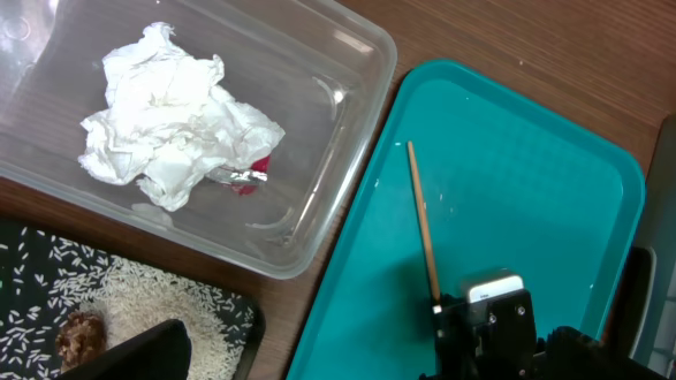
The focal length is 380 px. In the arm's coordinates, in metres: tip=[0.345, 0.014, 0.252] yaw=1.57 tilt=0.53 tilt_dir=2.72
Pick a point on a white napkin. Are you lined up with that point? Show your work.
White napkin: at (175, 130)
Where the gripper would land: (312, 264)
Error right in the picture ≈ -0.097 m
Error up in the picture ≈ 0.093 m
Picture right, in the arm's axes = (cos(yaw), sin(yaw)) = (cos(1.57), sin(1.57)) = (0.001, 1.000)
Picture up, in the arm's axes = (-sin(yaw), cos(yaw)) = (-1.000, 0.001)
Move = error right × picture right + error up × picture up = -0.097 × (0.001, 1.000) + 0.093 × (-1.000, 0.001) = (-0.093, -0.097) m
Goal = tip + move = (0.345, 0.014) + (-0.093, -0.097) = (0.252, -0.083) m
Length of the move = √((-0.093)² + (-0.097)²) = 0.134 m
Lined up (within 0.02 m)? 0.134 ≥ 0.02, so no
